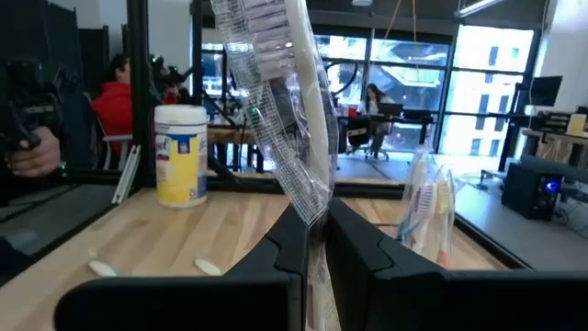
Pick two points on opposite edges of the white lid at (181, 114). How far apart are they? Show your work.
True size ≈ 10.0 cm
Edge pixels: (154, 114), (206, 114)
Size in pixels = 206 - 154 = 52 px
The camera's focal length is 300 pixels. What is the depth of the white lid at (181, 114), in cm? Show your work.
Distance = focal length × true size / size in pixels = 300 × 10.0 / 52 = 57.7 cm
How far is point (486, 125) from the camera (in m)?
4.74
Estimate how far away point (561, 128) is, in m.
3.03
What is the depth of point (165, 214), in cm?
59.6
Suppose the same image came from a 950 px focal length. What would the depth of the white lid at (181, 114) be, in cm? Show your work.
Distance = focal length × true size / size in pixels = 950 × 10.0 / 52 = 182.7 cm
